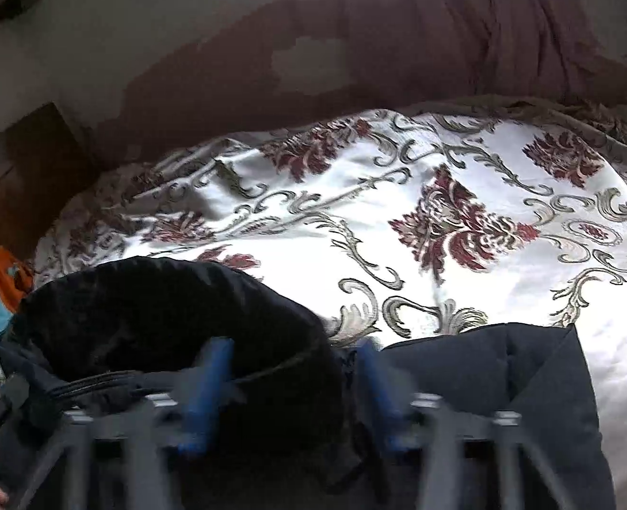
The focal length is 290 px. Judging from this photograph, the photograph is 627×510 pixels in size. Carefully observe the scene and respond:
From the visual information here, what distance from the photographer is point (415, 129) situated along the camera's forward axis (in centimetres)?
38.6

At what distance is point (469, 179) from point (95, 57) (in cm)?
113.5

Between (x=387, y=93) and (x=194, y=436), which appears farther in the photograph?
(x=387, y=93)

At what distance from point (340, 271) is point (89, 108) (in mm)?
1146

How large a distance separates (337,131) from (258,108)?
40.1cm

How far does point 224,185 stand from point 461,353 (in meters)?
0.45

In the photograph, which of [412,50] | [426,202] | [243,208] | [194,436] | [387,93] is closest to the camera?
[194,436]

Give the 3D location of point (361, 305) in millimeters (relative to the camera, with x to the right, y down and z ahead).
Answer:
(37, 38, 219)

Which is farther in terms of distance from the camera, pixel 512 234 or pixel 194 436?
pixel 512 234

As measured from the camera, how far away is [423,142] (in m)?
0.37

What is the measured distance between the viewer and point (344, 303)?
0.713 feet

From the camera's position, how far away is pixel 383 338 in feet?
0.66

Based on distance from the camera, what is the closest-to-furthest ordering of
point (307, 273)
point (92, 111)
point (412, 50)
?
point (307, 273) → point (412, 50) → point (92, 111)

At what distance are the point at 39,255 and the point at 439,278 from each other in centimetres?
99.2

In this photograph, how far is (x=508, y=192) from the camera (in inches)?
11.76

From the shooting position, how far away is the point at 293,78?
0.66 meters

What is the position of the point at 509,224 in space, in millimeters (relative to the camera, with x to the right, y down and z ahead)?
(211, -34, 263)

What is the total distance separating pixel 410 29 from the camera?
1.584 feet

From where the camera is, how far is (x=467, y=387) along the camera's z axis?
122 millimetres

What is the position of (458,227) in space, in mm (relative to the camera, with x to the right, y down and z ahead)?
(145, -28, 267)

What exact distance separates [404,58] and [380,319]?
61.9 centimetres

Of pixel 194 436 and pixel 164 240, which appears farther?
pixel 164 240

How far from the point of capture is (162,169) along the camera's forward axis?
608 mm
